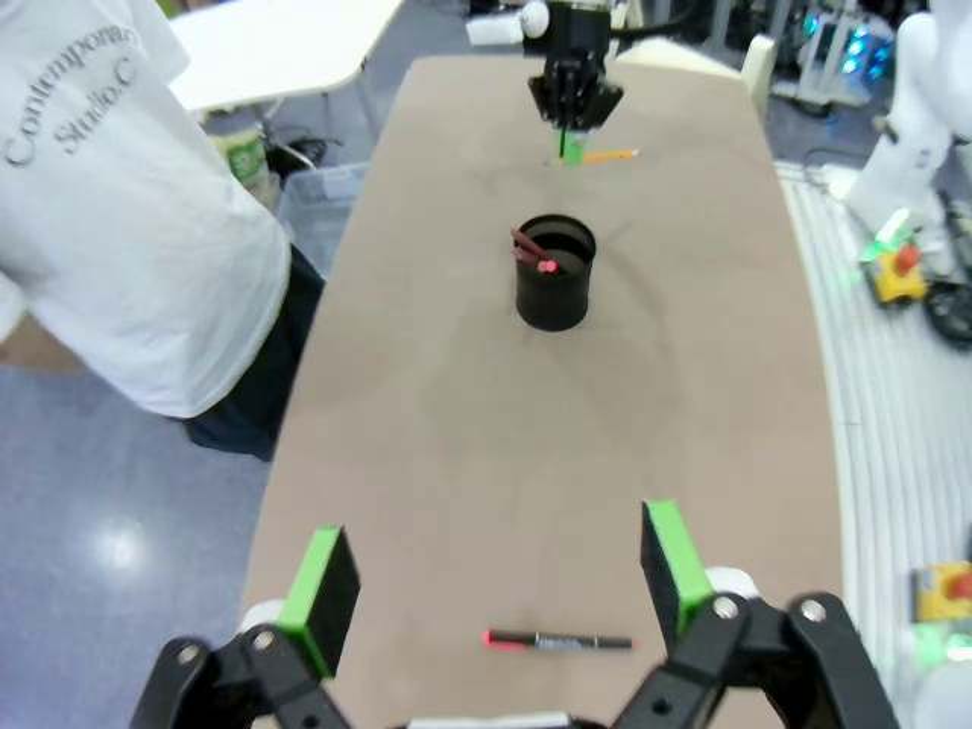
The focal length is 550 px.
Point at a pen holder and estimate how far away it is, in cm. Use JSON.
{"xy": [552, 299], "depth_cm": 55.0}
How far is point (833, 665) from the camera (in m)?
0.071
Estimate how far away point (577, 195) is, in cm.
69.1
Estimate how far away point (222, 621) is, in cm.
133.8
